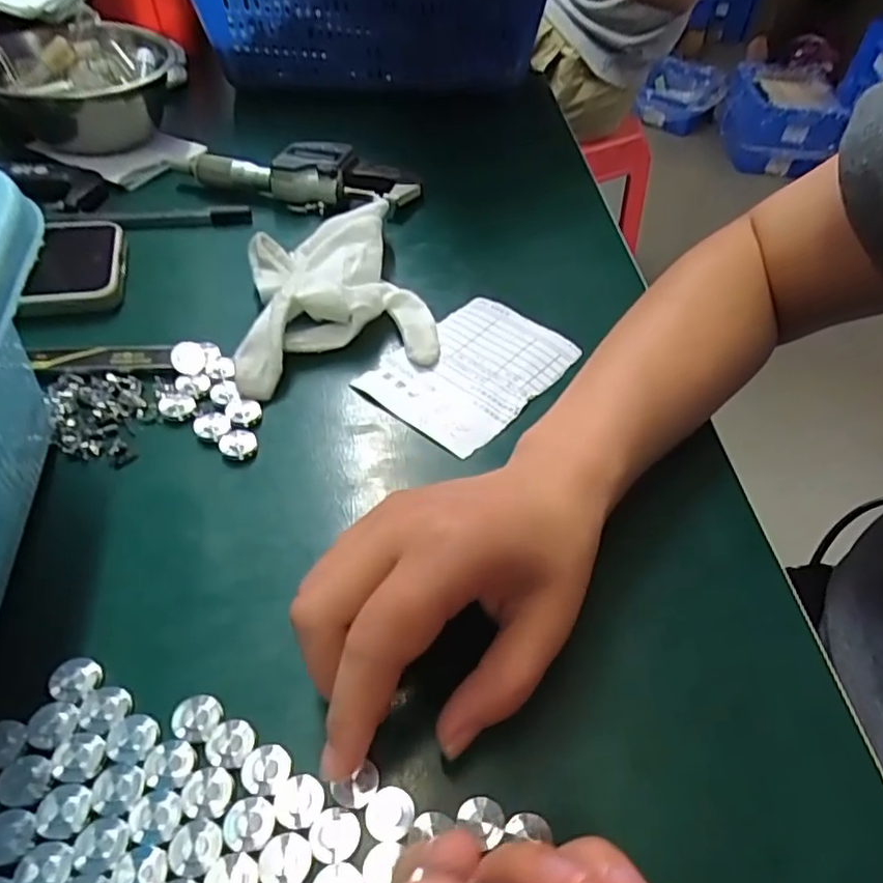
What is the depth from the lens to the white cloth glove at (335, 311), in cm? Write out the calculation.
Edge pixels: (233, 364), (435, 321)
Physical span across the line of sight ≈ 11.1 cm
Span in the image = √((435 - 233)² + (364 - 321)²) = 207 px
Focal length ≈ 600 px
Depth = focal length · physical span / span in the image = 600 · 11.1 / 207 = 32.2 cm
